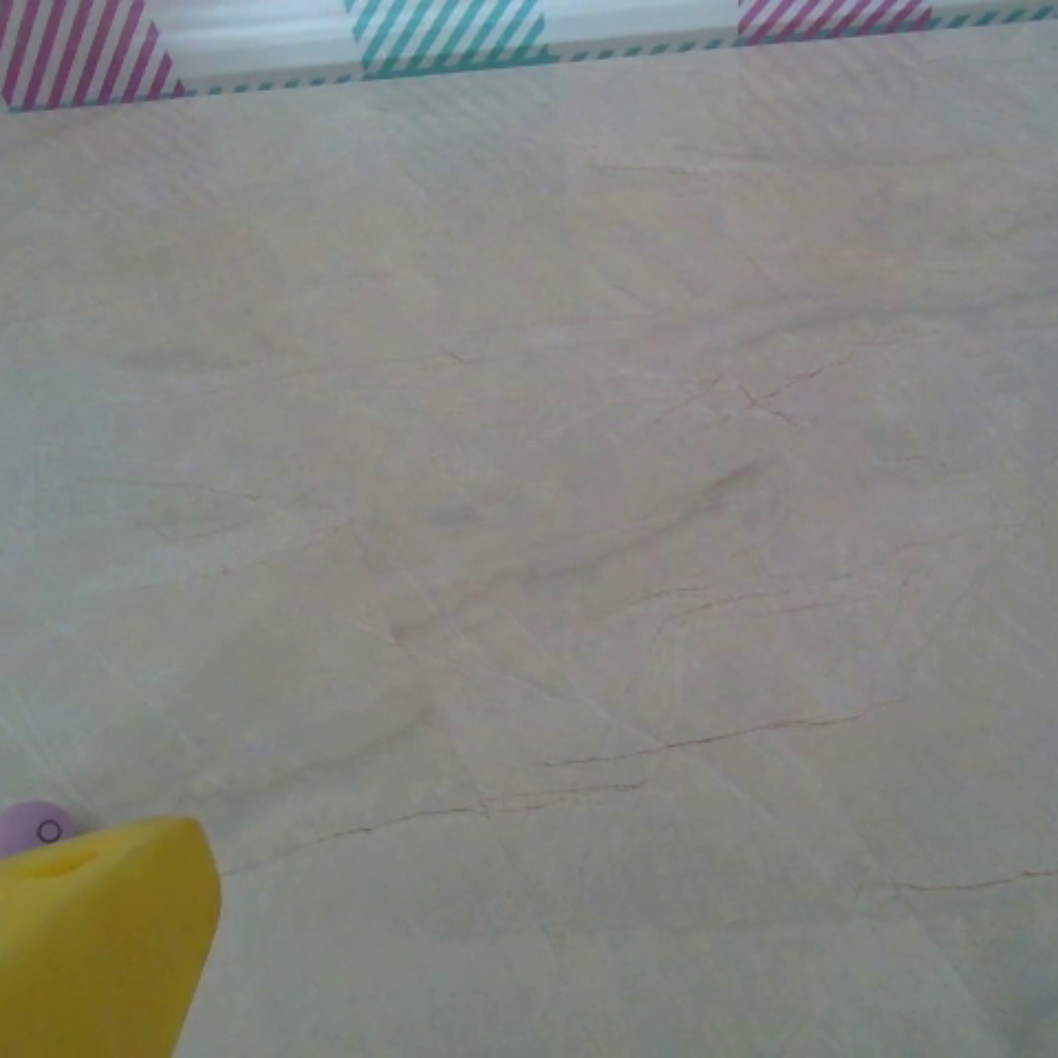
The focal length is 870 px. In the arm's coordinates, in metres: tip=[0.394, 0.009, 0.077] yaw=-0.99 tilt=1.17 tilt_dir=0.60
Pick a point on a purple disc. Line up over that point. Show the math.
Purple disc: pixel (31, 825)
Spot straight below the gripper: (669, 1003)
Error right in the picture ≈ -0.116 m
Error up in the picture ≈ 0.029 m
Picture right, in the arm's axes = (cos(yaw), sin(yaw)) = (cos(-0.99), sin(-0.99)) = (0.549, -0.836)
Picture up, in the arm's axes = (-sin(yaw), cos(yaw)) = (0.836, 0.549)
Move = error right × picture right + error up × picture up = -0.116 × (0.549, -0.836) + 0.029 × (0.836, 0.549) = (-0.039, 0.113) m
Goal = tip + move = (0.394, 0.009) + (-0.039, 0.113) = (0.355, 0.122) m
Distance to move = √((-0.039)² + 0.113²) = 0.120 m
Lined up already (within 0.02 m)? 0.120 ≥ 0.02, so no
